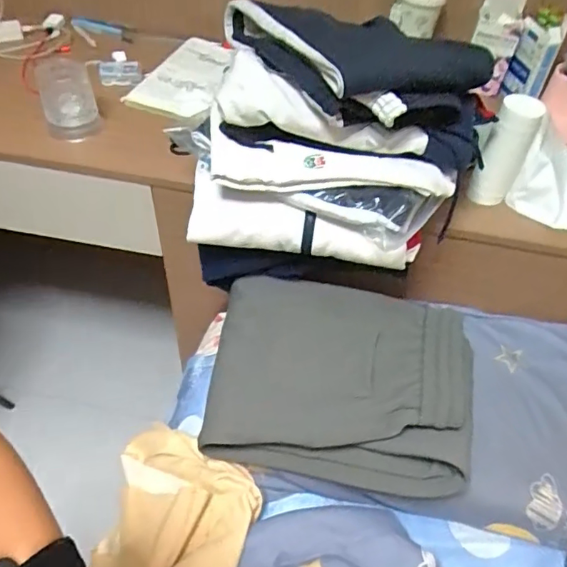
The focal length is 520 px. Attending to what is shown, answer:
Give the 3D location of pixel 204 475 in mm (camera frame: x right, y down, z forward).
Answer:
(-109, 265, 711)

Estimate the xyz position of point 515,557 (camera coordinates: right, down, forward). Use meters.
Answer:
(0.320, 0.379, 0.713)

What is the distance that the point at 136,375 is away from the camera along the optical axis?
1529 millimetres

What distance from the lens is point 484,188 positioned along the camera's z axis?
2.633 feet

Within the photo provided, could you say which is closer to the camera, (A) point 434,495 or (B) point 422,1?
(A) point 434,495

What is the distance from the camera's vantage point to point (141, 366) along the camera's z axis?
1539 millimetres

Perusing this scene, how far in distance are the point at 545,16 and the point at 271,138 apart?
643mm

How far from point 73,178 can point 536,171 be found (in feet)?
2.40

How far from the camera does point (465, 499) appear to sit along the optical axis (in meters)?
0.73

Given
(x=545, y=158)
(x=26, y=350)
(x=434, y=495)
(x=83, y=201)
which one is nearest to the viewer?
(x=434, y=495)

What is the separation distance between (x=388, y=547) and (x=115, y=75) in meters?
0.91

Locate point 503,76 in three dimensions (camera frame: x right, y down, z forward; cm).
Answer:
(44.3, -41.7, 103.6)

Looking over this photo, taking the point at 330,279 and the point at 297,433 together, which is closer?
the point at 297,433

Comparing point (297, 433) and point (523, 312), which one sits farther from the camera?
point (523, 312)

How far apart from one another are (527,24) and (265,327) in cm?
78.7

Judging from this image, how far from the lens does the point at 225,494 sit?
0.69 m

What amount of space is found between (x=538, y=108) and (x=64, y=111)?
716mm

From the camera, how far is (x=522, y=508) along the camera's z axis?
0.70m

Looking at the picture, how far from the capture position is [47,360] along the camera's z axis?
1503 millimetres

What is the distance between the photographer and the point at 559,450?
0.73 m

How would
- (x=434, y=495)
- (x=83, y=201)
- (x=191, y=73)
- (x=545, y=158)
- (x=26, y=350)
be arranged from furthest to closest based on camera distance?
(x=26, y=350)
(x=191, y=73)
(x=83, y=201)
(x=545, y=158)
(x=434, y=495)

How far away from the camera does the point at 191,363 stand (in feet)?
3.00

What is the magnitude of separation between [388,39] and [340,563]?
27.83 inches
